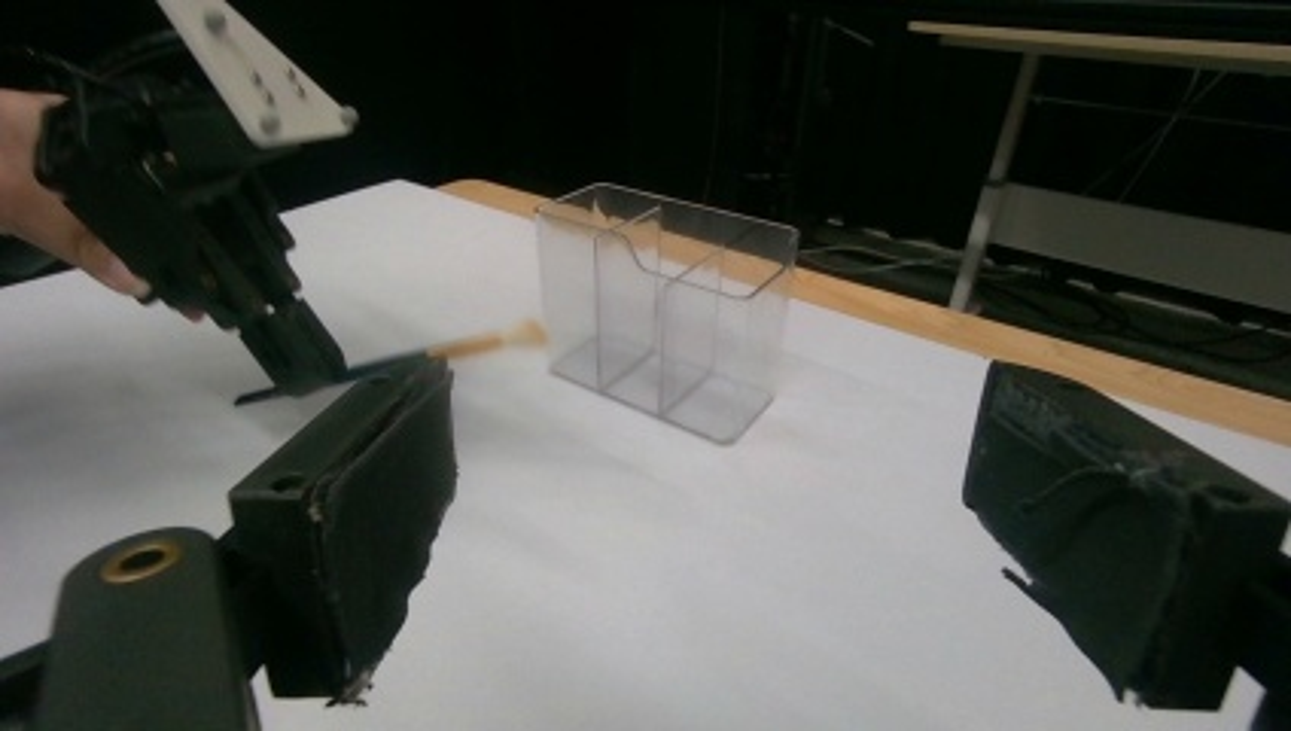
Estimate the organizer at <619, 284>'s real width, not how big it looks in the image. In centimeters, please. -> 13.4 cm
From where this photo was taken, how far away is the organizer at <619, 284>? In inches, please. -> 13.2 in
